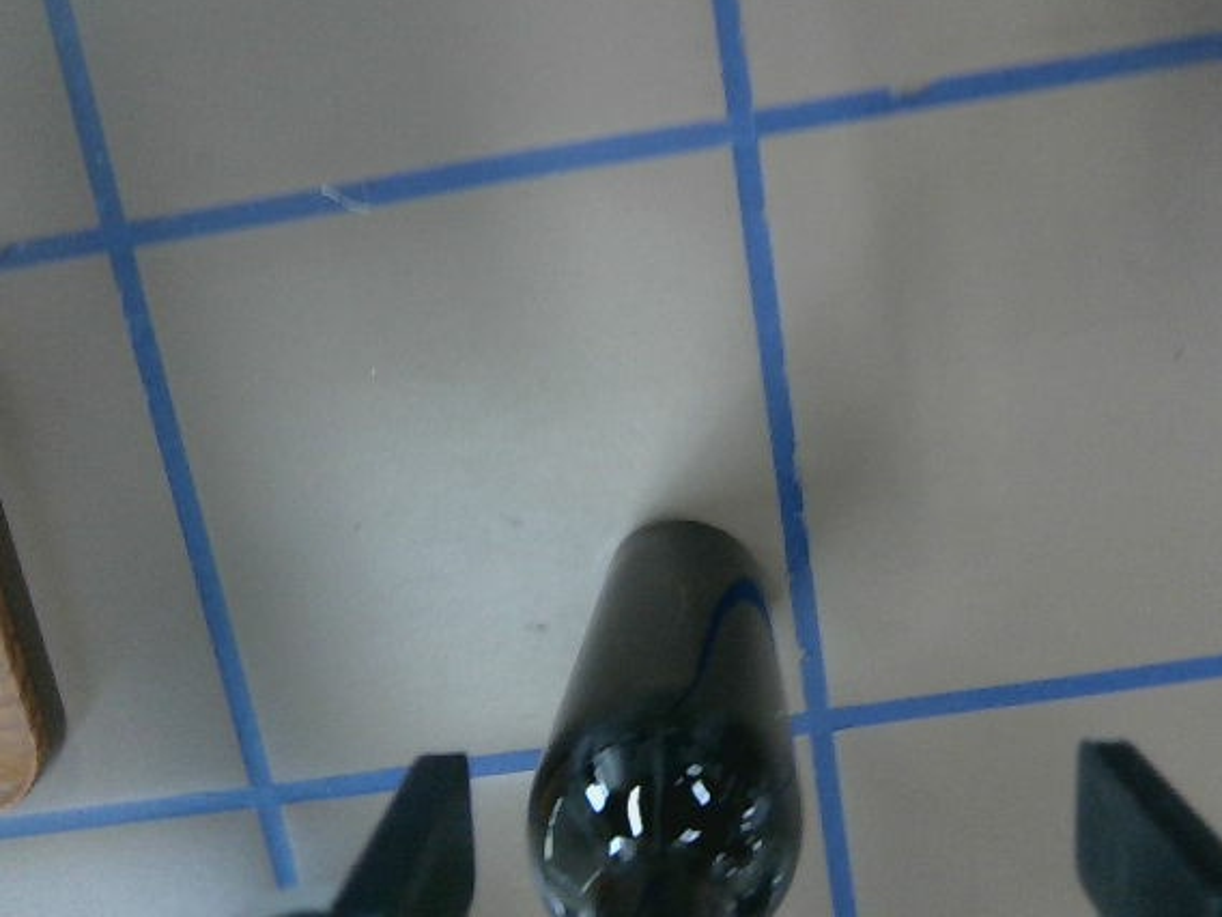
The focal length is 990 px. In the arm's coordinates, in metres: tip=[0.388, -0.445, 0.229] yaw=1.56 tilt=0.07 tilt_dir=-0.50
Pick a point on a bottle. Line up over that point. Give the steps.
Bottle: at (661, 814)
Spot straight below the gripper: (745, 456)
Offset right in the image ~ -0.022 m
Offset up in the image ~ -0.053 m
Image right, in the arm's axes = (cos(yaw), sin(yaw)) = (cos(1.56), sin(1.56)) = (0.011, 1.000)
Image up, in the arm's axes = (-sin(yaw), cos(yaw)) = (-1.000, 0.011)
Move = offset right * image right + offset up * image up = -0.022 * (0.011, 1.000) + (-0.053) * (-1.000, 0.011) = (0.053, -0.023) m
Goal = tip + move = (0.388, -0.445) + (0.053, -0.023) = (0.441, -0.468) m
Length of the move = sqrt(0.053**2 + (-0.023)**2) = 0.058 m
Lined up before the move (within 0.02 m)? 0.058 >= 0.02, so no
